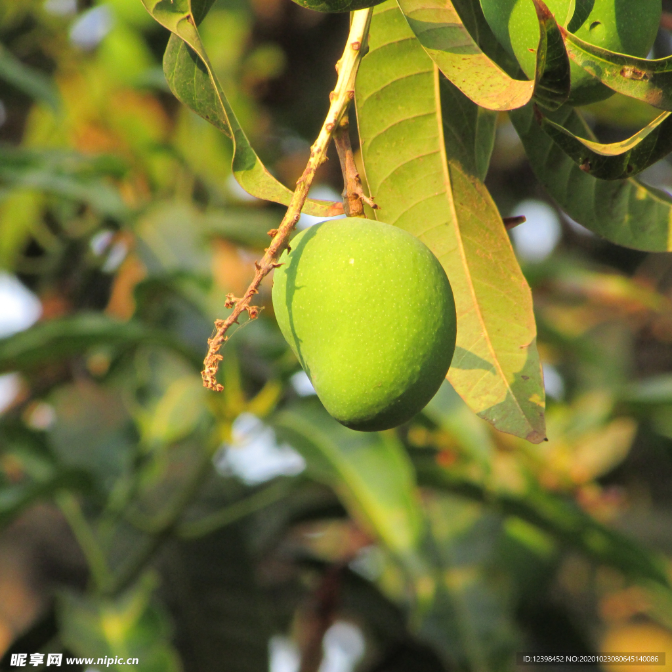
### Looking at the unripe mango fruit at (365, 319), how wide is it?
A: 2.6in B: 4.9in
A: 2.6in

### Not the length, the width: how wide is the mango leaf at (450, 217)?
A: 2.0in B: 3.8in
A: 2.0in

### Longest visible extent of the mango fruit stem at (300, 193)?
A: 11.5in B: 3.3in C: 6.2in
C: 6.2in

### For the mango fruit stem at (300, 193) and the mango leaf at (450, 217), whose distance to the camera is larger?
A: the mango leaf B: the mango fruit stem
A: the mango leaf

